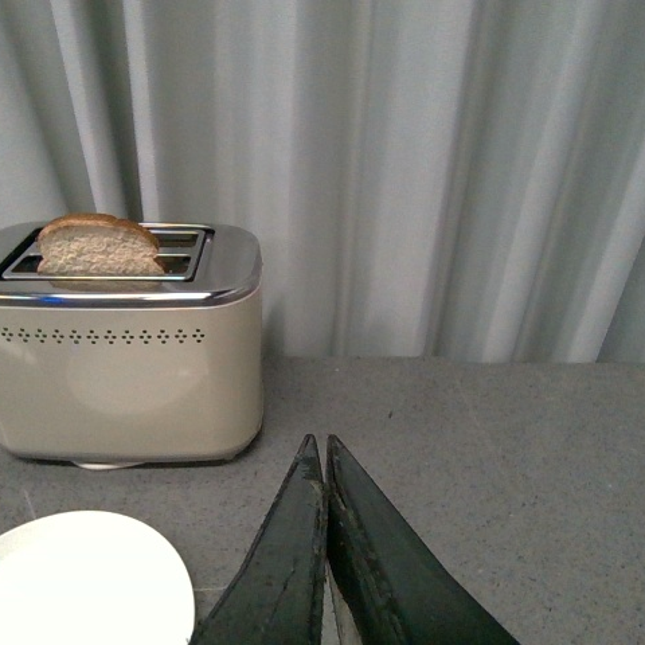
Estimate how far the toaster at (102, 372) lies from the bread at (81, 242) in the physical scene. roughly 4.0 inches
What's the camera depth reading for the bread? roughly 15.8 inches
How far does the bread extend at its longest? roughly 3.6 inches
